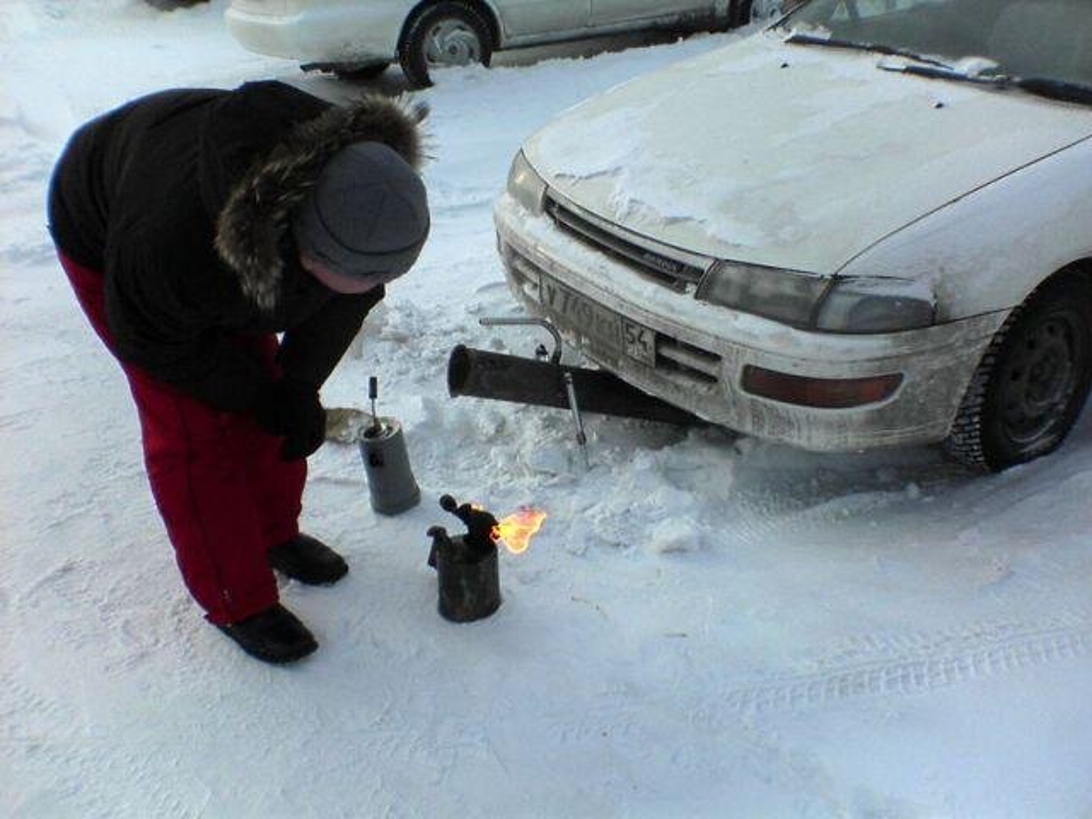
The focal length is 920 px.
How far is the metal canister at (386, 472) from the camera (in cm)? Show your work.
Endpoints: (380, 417), (406, 512)
Actual size ≈ 29.2 cm
Size in pixels = √((406 - 380)² + (512 - 417)²) = 98 px
Depth = focal length · actual size / size in pixels = 920 · 29.2 / 98 = 274.1 cm
